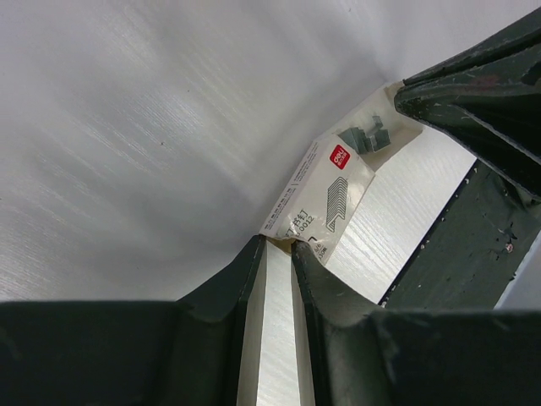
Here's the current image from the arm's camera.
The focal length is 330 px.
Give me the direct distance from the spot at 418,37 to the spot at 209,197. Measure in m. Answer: ~0.139 metres
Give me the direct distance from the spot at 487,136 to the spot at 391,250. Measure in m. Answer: ~0.084 metres
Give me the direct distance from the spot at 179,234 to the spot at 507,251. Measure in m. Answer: ~0.255 metres
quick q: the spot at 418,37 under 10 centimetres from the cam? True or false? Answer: false
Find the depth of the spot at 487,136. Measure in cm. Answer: ~14.2 centimetres
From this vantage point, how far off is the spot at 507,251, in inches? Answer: ~10.1 inches
